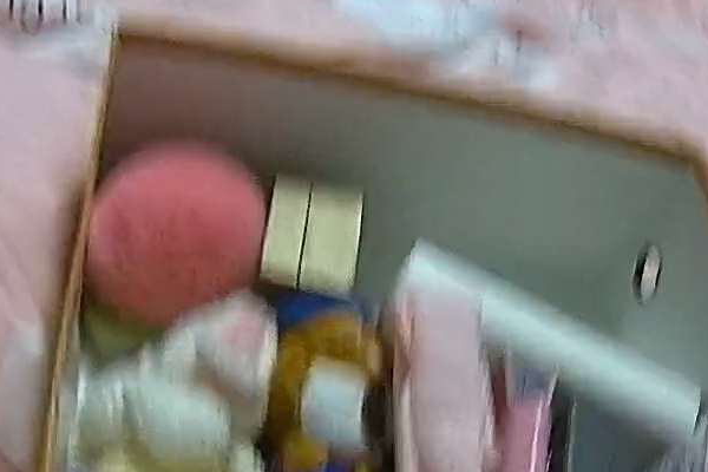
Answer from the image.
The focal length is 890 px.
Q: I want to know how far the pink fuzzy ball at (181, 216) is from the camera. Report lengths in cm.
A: ~34.5cm.
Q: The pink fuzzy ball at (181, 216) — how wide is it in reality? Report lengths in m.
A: ~0.071m.
